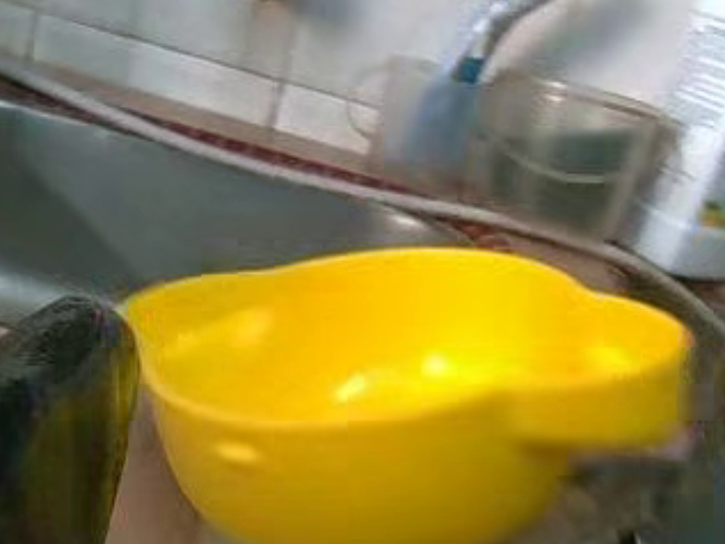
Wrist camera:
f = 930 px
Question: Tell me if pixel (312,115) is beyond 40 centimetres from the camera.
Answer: yes

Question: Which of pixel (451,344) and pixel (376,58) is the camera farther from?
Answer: Pixel (376,58) is the more distant one.

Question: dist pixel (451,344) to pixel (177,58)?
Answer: approx 49.2 centimetres

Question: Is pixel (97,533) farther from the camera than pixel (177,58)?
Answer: no

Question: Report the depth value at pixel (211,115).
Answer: About 69.2 centimetres from the camera.

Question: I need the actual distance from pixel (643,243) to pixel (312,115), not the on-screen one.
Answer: About 26.0 centimetres apart.

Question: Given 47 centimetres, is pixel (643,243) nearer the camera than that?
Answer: no

